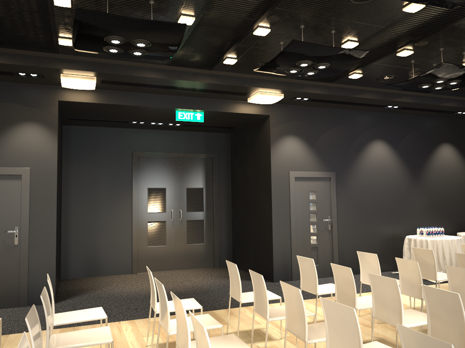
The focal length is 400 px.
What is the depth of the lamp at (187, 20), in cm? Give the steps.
Edges: (179, 18), (194, 21)
Real span ≈ 17.7 cm
Span in pixels = √((194 − 179)² + (21 − 18)²) = 15 px
Distance = focal length × real span ÷ span in pixels = 400 × 17.7 ÷ 15 = 472.0 cm
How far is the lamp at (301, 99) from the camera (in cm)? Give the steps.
Edges: (292, 98), (309, 99)
Real span ≈ 31.7 cm
Span in pixels = √((309 − 292)² + (99 − 98)²) = 17 px
Distance = focal length × real span ÷ span in pixels = 400 × 31.7 ÷ 17 = 745.9 cm
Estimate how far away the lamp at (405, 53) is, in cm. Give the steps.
Edges: (397, 56), (413, 50)
Real span ≈ 24.0 cm
Span in pixels = √((413 − 397)² + (56 − 50)²) = 17 px
Distance = focal length × real span ÷ span in pixels = 400 × 24.0 ÷ 17 = 564.7 cm
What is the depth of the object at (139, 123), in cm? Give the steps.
Edges: (128, 122), (149, 123)
Real span ≈ 44.9 cm
Span in pixels = √((149 − 128)² + (123 − 122)²) = 21 px
Distance = focal length × real span ÷ span in pixels = 400 × 44.9 ÷ 21 = 855.2 cm
